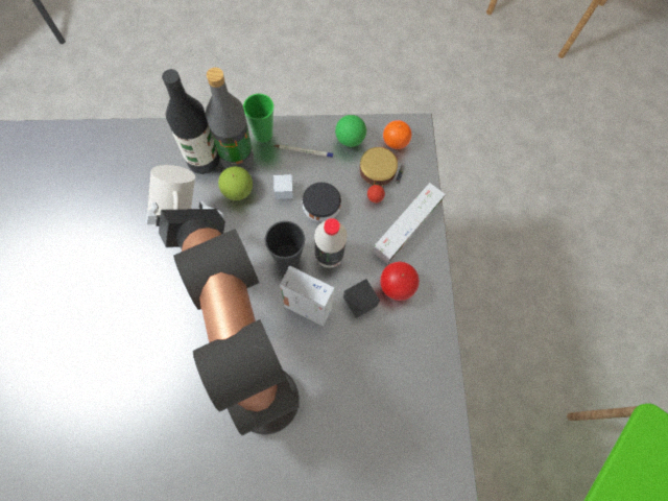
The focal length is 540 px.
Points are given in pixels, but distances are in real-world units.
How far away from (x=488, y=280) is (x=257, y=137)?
117.7cm

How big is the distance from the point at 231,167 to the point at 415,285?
0.468m

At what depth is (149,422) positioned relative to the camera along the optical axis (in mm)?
1044

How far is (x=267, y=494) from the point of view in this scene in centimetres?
101.0

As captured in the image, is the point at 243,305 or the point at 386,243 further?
the point at 386,243

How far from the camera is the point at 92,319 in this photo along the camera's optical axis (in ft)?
3.625

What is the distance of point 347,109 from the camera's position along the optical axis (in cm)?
227.5

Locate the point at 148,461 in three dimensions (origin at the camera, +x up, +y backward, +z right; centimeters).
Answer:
(-40.1, -102.1, -35.1)

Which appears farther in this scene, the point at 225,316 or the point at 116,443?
the point at 116,443

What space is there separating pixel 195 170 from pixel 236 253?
451 millimetres

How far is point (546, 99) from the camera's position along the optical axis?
232.7 cm

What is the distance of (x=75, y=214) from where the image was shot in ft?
3.869

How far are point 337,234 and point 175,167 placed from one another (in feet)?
1.151

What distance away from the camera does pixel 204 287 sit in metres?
0.821

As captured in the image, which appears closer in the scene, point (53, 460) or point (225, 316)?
point (225, 316)

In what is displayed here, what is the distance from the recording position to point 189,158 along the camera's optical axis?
3.796 ft

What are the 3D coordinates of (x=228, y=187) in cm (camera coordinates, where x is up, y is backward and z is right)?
(13.5, -114.8, -22.6)

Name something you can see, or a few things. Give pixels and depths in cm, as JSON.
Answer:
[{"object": "box", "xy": [408, 223], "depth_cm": 116.0}, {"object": "cup", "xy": [260, 110], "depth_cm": 121.5}, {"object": "ball", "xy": [351, 130], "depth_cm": 119.7}, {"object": "cube", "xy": [283, 187], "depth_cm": 117.6}]
